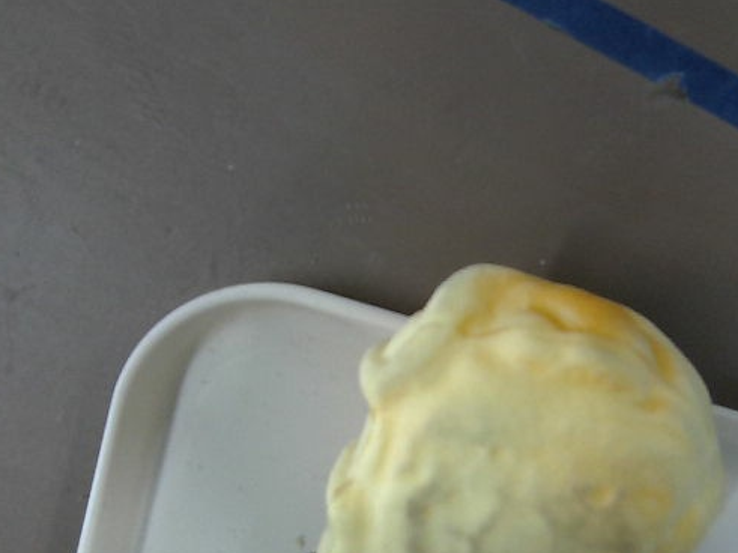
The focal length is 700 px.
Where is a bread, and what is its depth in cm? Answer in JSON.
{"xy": [531, 475], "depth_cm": 11.8}
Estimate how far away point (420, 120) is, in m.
0.151
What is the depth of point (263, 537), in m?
0.161
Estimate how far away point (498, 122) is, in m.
0.151
